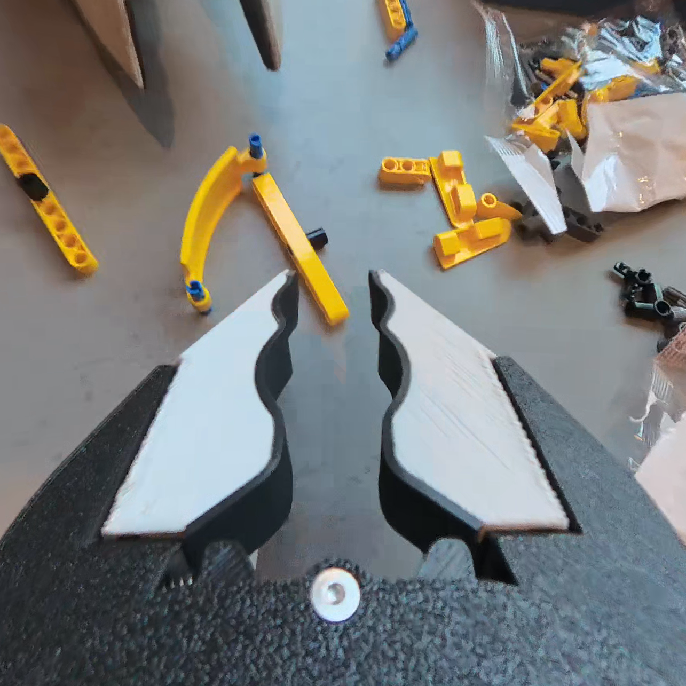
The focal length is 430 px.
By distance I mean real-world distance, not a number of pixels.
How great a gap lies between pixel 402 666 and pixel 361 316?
13.5 centimetres

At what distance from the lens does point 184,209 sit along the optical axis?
17.5cm

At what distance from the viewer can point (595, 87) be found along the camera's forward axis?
0.663 feet

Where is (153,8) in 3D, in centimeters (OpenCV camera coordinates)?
(-9.3, -16.4, 19.9)

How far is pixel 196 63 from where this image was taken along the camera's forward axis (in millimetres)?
194

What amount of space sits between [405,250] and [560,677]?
157mm

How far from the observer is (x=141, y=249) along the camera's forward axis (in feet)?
0.552

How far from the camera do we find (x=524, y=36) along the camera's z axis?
8.98 inches

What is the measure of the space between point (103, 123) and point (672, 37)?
28.1 cm

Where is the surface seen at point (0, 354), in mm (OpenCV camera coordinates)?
(-122, 3, 151)

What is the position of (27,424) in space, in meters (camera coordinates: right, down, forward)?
(-0.108, 0.027, 0.147)

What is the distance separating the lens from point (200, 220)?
0.164 metres

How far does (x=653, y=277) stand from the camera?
0.652ft

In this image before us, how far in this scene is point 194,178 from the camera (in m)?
0.179

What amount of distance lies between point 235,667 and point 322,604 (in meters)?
0.012

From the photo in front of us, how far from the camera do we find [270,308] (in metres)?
0.113
